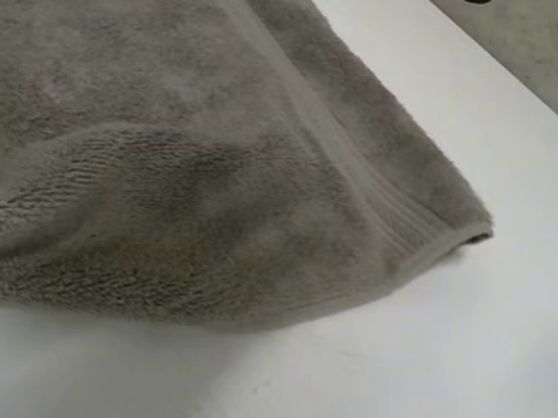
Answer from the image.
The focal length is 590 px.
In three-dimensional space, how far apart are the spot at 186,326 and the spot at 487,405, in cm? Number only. 16
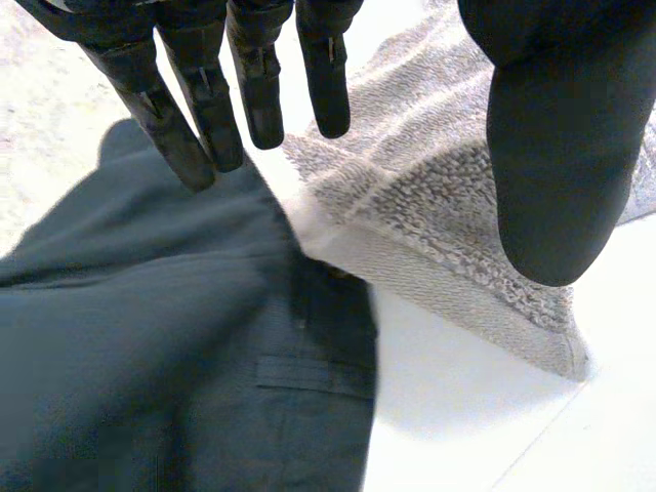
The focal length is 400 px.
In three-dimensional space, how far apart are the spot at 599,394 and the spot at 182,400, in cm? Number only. 16
